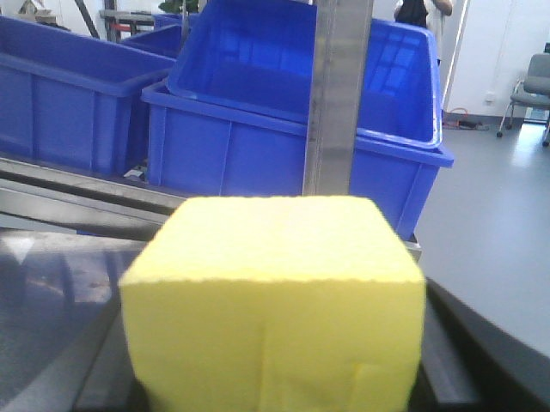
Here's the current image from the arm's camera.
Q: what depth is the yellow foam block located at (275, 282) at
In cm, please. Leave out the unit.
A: 7.1
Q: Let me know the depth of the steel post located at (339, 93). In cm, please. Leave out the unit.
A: 52.6
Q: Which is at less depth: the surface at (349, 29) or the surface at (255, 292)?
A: surface at (255, 292)
